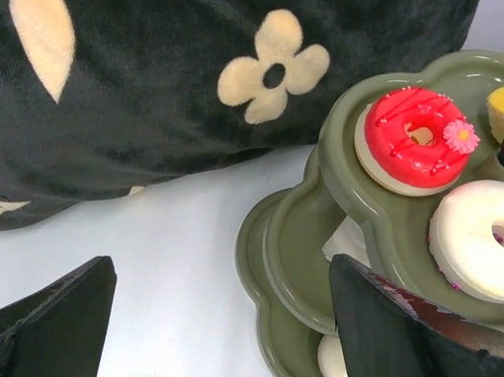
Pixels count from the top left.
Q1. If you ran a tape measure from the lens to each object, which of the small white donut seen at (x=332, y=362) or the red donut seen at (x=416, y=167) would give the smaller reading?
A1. the red donut

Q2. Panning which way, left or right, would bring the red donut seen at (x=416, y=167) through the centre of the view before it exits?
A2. right

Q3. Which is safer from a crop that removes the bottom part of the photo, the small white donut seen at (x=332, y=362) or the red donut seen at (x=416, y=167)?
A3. the red donut

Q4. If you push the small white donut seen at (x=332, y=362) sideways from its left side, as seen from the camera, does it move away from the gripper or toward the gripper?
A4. away from the gripper

